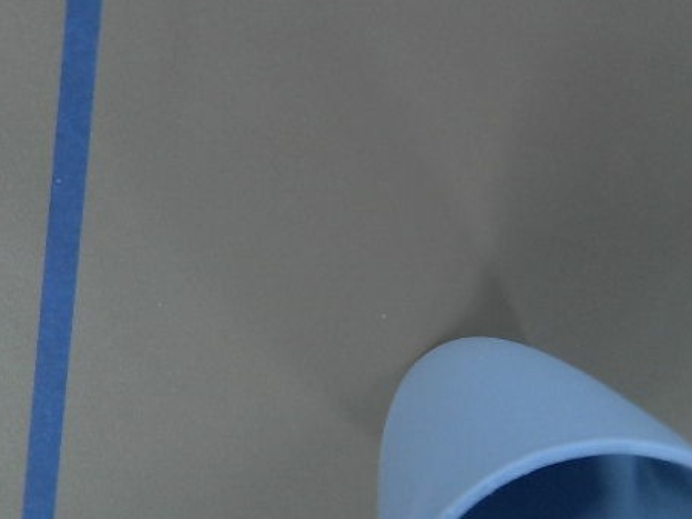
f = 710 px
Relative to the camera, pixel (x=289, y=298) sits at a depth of 0.226 m.
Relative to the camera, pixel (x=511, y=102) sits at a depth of 0.218 m.
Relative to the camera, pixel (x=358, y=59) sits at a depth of 0.213 m.
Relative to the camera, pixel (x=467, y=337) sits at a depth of 0.231 m.
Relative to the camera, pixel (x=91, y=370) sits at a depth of 0.227 m.
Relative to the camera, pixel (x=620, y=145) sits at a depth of 0.222 m.
